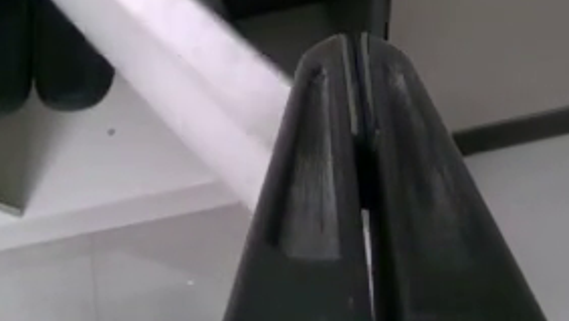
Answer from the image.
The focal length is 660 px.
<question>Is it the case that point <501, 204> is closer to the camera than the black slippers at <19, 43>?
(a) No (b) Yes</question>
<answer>a</answer>
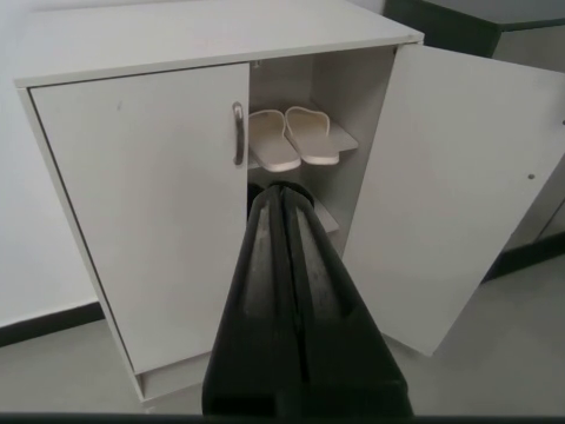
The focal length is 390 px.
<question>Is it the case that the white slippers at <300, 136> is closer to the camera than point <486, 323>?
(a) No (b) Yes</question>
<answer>b</answer>
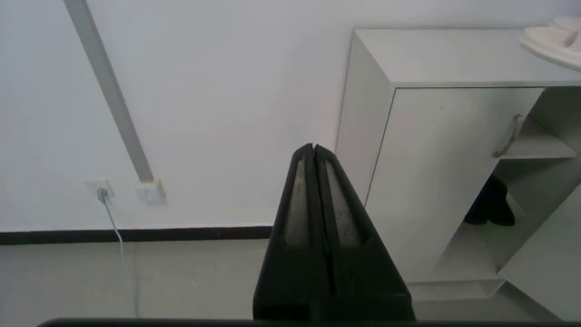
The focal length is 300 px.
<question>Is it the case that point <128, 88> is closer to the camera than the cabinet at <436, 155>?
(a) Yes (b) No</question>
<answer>b</answer>
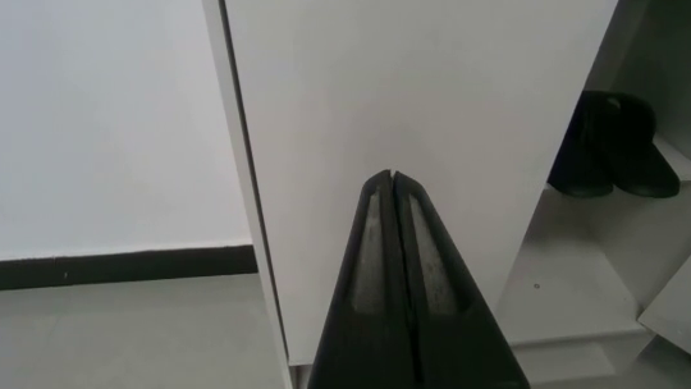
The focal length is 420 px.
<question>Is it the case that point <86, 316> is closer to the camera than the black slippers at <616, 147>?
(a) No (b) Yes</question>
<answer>a</answer>
